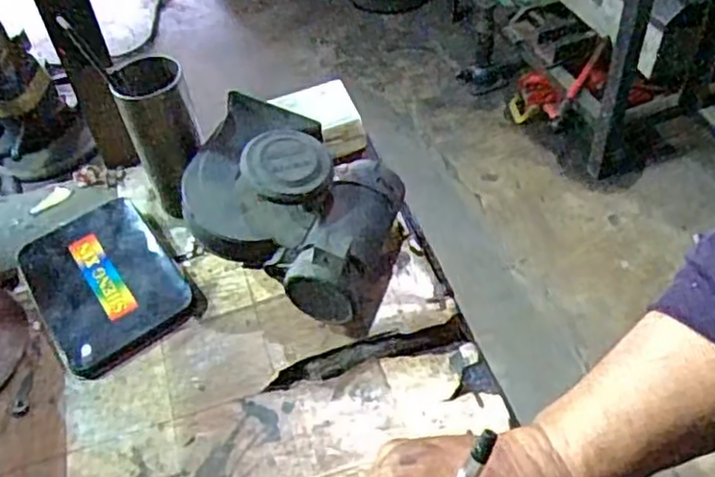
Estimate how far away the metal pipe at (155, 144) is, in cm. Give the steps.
Opposite edges: (126, 64), (181, 218)
Actual span ~ 12.6 cm
Span in pixels = sqrt((181 - 126)**2 + (218 - 64)**2) = 164 px
Focal length ~ 680 px
Depth = focal length * actual span / span in pixels = 680 * 12.6 / 164 = 52.2 cm
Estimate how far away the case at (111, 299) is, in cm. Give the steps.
Opposite edges: (43, 326), (171, 249)
Actual span ~ 10.9 cm
Span in pixels = sqrt((171 - 43)**2 + (326 - 249)**2) = 149 px
Depth = focal length * actual span / span in pixels = 680 * 10.9 / 149 = 49.7 cm
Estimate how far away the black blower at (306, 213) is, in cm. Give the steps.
Opposite edges: (191, 160), (388, 283)
Actual span ~ 16.3 cm
Span in pixels = sqrt((388 - 191)**2 + (283 - 160)**2) = 232 px
Depth = focal length * actual span / span in pixels = 680 * 16.3 / 232 = 47.8 cm
